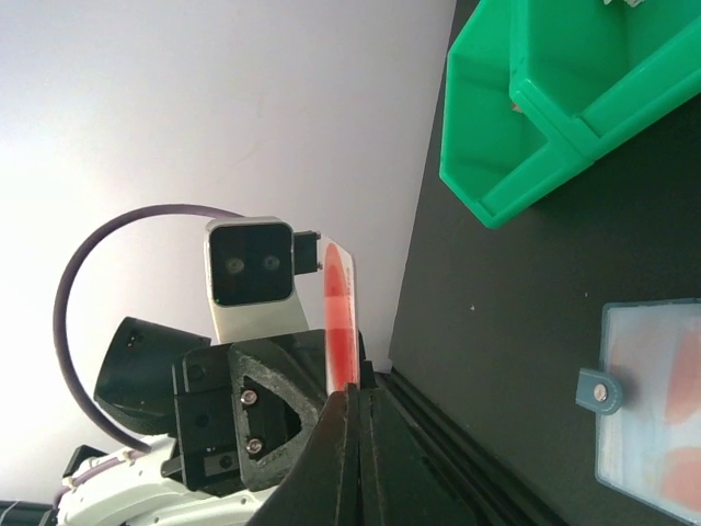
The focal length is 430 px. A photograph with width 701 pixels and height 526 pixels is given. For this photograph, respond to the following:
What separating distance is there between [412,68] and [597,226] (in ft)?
1.83

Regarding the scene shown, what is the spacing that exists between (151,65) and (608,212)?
680mm

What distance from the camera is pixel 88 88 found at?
0.66m

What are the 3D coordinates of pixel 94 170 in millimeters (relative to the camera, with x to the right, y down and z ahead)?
(-391, -146, 660)

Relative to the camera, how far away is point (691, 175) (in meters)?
0.23

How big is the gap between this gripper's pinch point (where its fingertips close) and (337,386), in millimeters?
11

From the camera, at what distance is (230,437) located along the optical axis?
0.21 metres

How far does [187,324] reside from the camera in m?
0.69

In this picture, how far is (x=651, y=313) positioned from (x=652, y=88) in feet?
0.38

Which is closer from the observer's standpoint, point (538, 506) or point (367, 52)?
point (538, 506)

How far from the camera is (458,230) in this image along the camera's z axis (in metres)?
0.51

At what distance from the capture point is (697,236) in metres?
0.22

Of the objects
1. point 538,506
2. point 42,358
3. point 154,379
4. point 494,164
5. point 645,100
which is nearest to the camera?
point 645,100

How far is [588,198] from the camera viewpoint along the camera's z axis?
30.1cm

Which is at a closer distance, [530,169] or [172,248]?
[530,169]

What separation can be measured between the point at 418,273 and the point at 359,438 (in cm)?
55.0

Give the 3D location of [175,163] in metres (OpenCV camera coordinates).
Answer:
(-0.271, -0.160, 0.680)

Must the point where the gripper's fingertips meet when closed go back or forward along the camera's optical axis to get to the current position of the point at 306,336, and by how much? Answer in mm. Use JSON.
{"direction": "forward", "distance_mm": 109}

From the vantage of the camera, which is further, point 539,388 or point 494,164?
point 494,164

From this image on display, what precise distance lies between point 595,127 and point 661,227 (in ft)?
0.22

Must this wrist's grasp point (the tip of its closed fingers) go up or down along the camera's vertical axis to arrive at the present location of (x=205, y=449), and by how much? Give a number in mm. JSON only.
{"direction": "down", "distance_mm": 55}

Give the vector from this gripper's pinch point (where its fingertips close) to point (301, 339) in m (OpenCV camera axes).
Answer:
(-0.024, 0.002, 0.106)

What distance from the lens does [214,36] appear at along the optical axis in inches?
27.05

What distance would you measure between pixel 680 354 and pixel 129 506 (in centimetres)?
43.7

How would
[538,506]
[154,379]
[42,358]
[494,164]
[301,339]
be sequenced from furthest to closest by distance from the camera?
[42,358], [494,164], [538,506], [154,379], [301,339]

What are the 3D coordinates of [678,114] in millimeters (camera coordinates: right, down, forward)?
(190, -86, 242)

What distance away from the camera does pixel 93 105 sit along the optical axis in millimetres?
658
